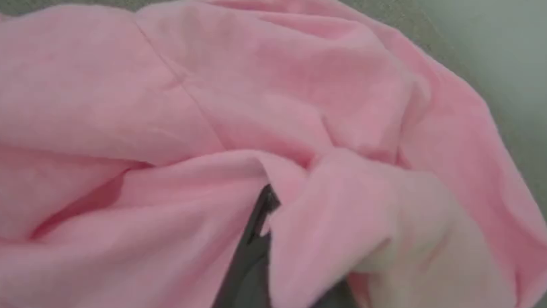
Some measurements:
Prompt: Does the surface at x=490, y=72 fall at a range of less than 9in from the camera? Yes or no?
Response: no

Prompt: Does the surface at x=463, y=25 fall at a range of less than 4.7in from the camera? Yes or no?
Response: no

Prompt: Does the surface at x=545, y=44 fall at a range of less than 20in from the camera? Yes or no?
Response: yes

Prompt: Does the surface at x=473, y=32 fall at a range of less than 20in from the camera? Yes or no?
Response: yes

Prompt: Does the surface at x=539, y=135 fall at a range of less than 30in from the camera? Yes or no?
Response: yes

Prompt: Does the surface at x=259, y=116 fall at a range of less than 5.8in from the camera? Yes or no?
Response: no

